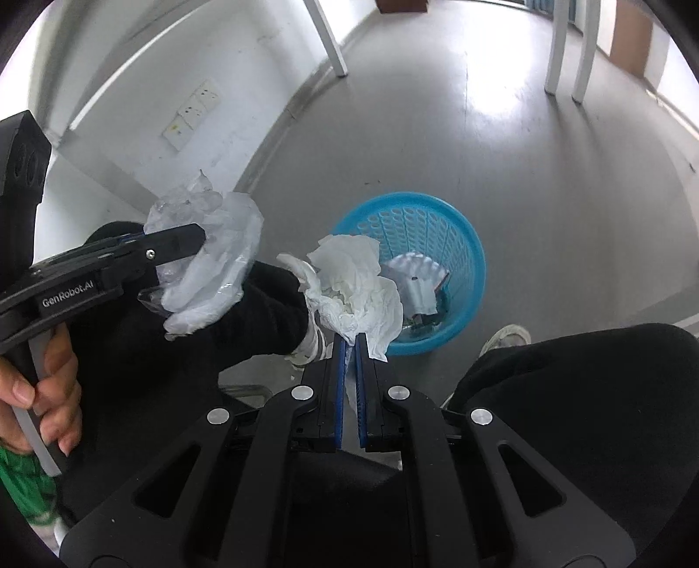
Prompt: Is the crumpled white tissue @ (x=354, y=284) located more distant from the camera compared to point (x=233, y=156)? True or false?
Response: False

Prompt: Kindly provide the distance between the crumpled white tissue @ (x=354, y=284) and the round blue plastic basket @ (x=413, y=245). (Unit: inches) Digits only.
Response: 18.4

Prompt: I'd like the distance from the camera to the round blue plastic basket @ (x=413, y=245). (Unit: inches) Digits only.
Response: 22.6

